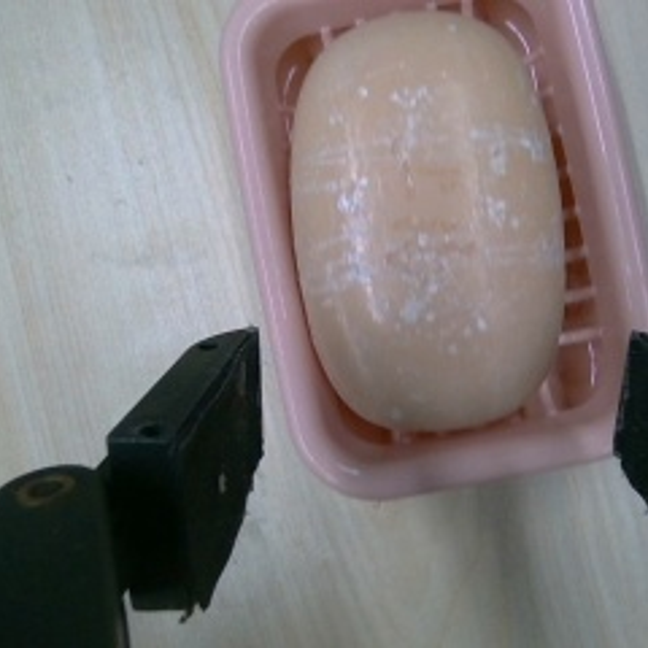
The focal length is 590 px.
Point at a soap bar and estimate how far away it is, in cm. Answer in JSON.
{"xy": [425, 176], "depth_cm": 11.6}
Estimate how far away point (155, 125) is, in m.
0.165
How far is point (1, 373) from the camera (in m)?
0.167
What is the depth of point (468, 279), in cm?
11.6
